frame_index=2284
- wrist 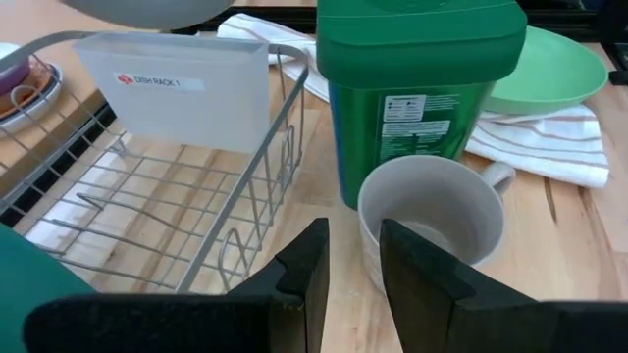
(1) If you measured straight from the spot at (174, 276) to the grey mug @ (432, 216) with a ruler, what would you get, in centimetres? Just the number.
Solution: 25.8
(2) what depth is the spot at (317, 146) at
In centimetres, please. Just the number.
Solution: 41.3
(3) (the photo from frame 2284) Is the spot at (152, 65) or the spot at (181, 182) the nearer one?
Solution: spot at (152, 65)
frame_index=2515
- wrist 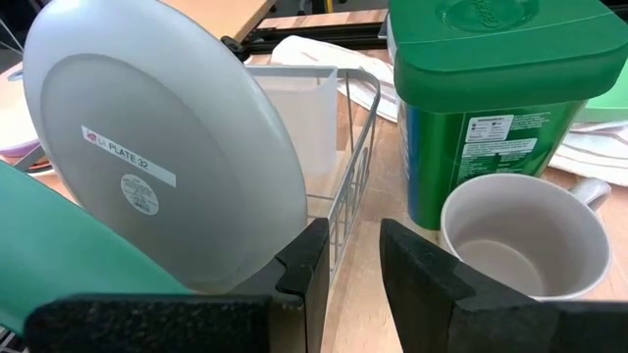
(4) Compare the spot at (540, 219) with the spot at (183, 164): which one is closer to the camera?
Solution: spot at (183, 164)
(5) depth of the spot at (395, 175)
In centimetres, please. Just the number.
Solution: 39.6
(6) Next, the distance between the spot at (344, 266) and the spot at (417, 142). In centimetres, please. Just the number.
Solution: 14.8
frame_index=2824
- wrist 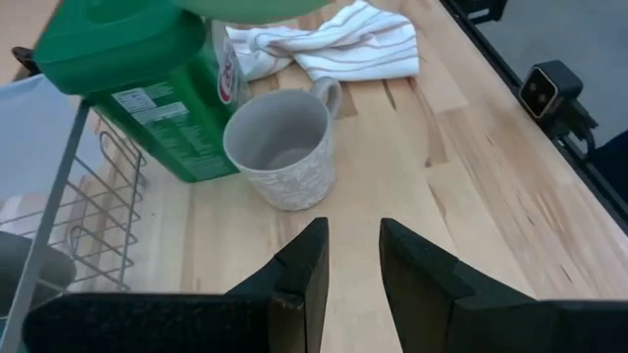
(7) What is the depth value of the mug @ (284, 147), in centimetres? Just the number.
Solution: 38.4
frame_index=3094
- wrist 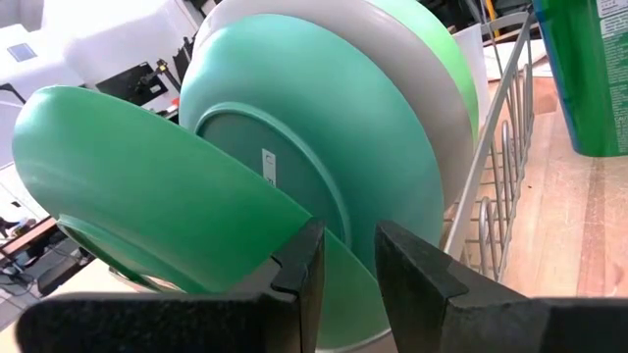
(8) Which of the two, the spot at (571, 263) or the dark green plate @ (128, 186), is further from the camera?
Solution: spot at (571, 263)
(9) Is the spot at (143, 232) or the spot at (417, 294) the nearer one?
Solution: spot at (417, 294)
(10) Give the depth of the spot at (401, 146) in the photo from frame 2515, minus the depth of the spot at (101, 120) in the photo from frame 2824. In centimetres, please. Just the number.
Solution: 6.7
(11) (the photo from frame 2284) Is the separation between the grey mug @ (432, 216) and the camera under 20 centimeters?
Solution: No
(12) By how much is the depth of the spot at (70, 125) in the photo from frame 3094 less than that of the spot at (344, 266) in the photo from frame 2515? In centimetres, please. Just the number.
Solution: 20.6
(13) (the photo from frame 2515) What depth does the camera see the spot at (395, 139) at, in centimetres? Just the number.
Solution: 43.8
